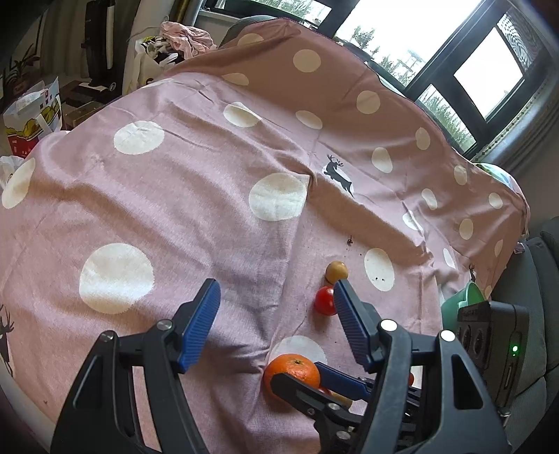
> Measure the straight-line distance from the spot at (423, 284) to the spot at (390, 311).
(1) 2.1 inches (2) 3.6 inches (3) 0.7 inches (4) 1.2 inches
(2)
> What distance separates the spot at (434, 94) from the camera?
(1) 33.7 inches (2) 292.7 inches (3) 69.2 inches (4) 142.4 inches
(1)
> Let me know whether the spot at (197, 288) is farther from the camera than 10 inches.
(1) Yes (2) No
(2)
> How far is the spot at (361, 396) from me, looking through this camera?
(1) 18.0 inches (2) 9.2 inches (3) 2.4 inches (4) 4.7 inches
(4)
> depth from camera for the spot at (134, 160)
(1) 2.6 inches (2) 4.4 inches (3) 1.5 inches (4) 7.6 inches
(4)
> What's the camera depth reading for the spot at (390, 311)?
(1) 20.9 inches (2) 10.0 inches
(2)
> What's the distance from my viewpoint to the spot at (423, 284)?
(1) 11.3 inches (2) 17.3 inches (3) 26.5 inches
(1)
